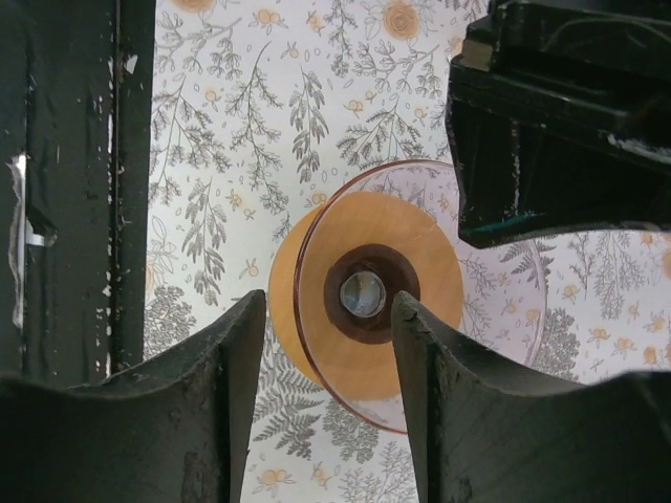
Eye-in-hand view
Comparing the spot at pixel (523,461) with the spot at pixel (598,79), the object at greater depth is the spot at pixel (598,79).
The camera sees the spot at pixel (614,226) at a depth of 0.12 meters.
The vector from the spot at pixel (523,461) to the spot at pixel (391,478) has a length of 0.38 meters.
